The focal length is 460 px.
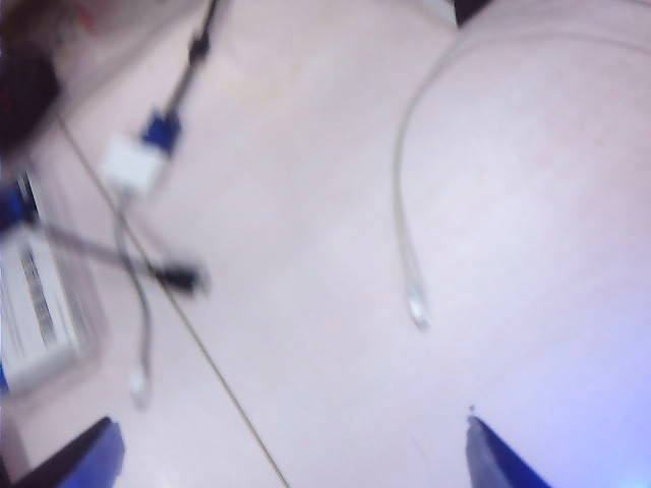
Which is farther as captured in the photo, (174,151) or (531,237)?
(174,151)

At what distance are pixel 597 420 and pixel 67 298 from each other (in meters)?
0.409

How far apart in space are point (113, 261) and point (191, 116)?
150 millimetres

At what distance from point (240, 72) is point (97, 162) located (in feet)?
0.541

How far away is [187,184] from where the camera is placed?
413 mm

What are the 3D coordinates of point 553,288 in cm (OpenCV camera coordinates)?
(14.6, 2.8, 30.8)

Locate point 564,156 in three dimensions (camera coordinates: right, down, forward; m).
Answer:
(0.161, -0.063, 0.325)

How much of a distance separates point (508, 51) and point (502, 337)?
21.5cm

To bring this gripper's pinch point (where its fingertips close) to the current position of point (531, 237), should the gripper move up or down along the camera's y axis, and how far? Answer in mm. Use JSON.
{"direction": "up", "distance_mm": 43}

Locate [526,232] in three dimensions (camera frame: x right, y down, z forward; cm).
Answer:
(13.3, -0.9, 32.0)

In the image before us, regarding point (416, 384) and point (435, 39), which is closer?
point (416, 384)

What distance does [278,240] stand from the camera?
0.374 metres

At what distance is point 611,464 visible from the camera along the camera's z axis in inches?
10.93

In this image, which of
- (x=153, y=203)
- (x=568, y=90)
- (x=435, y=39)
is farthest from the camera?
(x=153, y=203)

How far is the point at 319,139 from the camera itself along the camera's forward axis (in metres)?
0.385

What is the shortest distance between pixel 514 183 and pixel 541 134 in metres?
0.041

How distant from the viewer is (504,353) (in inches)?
12.10

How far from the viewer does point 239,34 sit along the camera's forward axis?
0.437m

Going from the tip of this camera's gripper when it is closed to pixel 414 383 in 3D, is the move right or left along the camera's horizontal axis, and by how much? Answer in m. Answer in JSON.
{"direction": "right", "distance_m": 0.065}

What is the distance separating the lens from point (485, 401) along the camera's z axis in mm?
304

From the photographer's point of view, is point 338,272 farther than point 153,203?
No

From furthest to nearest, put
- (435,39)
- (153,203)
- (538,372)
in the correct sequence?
(153,203), (435,39), (538,372)

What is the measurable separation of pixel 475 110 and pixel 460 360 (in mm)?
186

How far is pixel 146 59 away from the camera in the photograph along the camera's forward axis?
1.518ft

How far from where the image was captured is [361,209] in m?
0.359

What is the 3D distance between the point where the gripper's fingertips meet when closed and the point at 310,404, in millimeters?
254

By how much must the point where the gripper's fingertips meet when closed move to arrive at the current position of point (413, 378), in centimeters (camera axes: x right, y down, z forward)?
(6.4, 5.4, 22.5)
